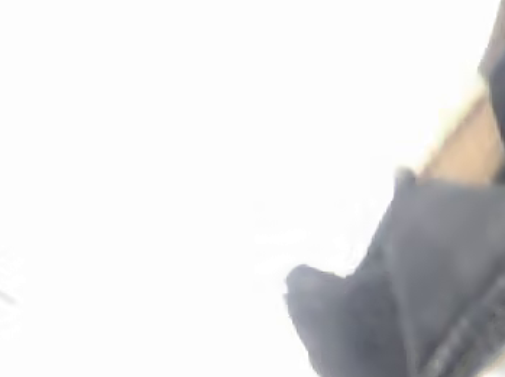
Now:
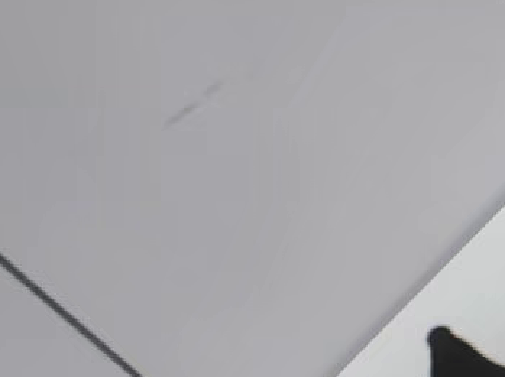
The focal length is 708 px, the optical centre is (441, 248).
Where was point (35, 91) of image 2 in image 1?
out of view
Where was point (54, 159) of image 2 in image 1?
out of view
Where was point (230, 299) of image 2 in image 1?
out of view
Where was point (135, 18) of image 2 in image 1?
out of view
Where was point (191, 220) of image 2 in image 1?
out of view
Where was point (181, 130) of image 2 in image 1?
out of view
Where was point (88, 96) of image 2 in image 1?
out of view
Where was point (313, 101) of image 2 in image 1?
out of view
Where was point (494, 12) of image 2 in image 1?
out of view
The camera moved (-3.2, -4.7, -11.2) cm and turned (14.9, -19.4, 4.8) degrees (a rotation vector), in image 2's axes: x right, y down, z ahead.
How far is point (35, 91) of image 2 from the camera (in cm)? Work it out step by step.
Same point in image 1: out of view, so can't triangulate
Estimated depth ≈ 38.1 cm
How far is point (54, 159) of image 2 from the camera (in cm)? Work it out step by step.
Same point in image 1: out of view, so can't triangulate
Estimated depth ≈ 39.6 cm
